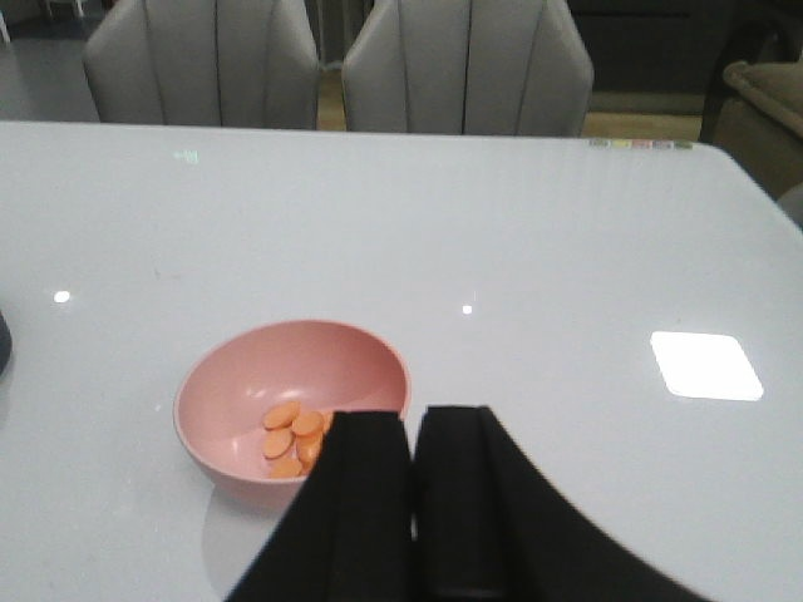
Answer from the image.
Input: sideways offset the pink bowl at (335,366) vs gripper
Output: left: 4.8 centimetres
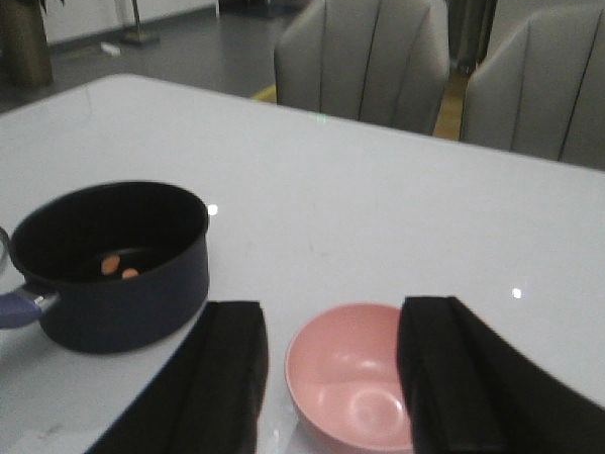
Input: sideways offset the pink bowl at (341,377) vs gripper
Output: right: 1.2 centimetres
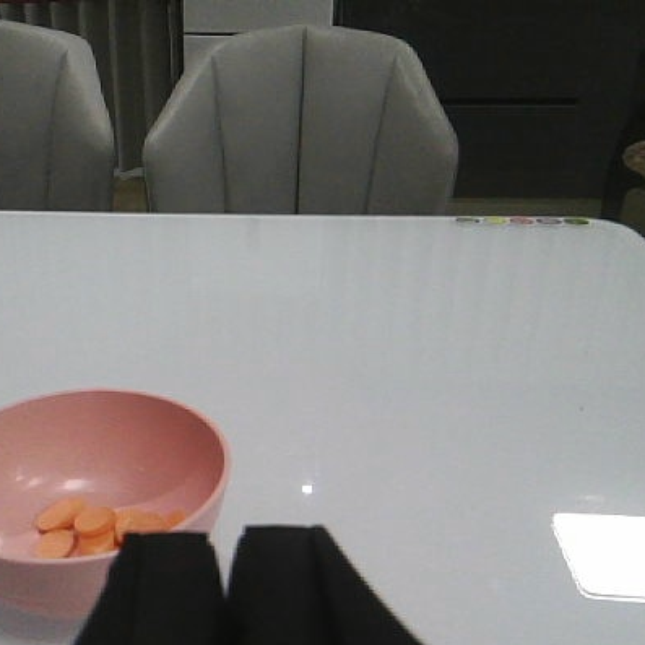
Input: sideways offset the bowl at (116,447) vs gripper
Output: left: 5.3 centimetres
